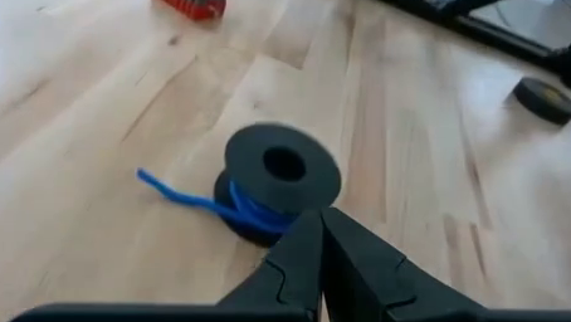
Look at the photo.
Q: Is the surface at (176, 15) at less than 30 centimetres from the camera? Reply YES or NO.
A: NO.
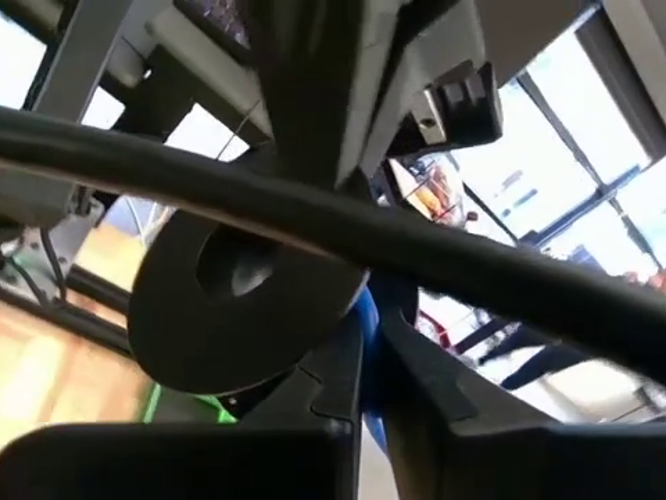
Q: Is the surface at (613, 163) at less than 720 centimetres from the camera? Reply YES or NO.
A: YES.
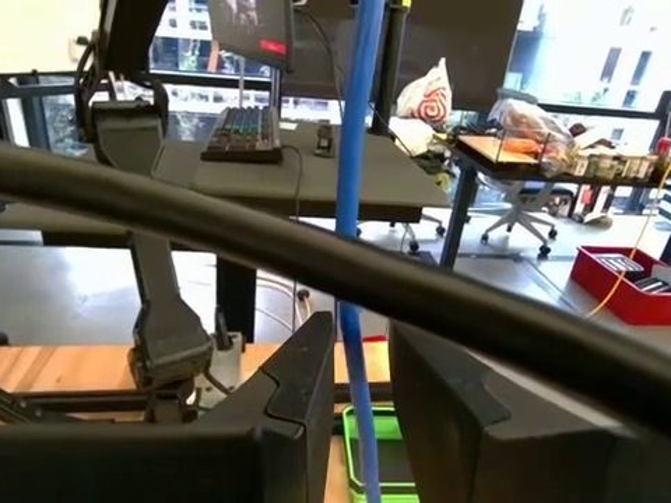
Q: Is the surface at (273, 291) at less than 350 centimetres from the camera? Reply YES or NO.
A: YES.
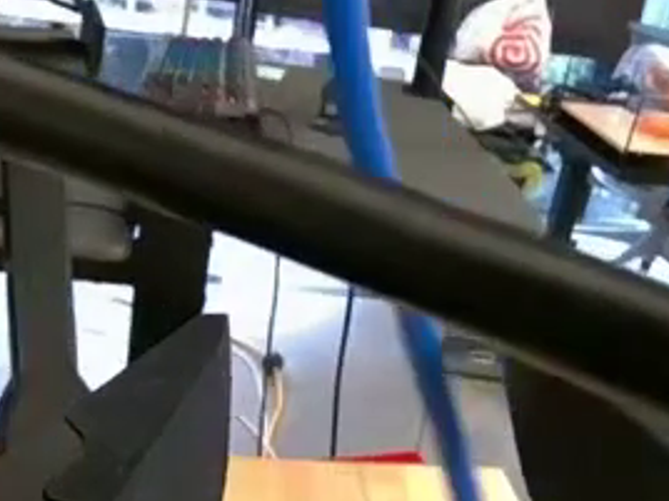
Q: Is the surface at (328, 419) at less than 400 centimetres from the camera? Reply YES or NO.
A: YES.
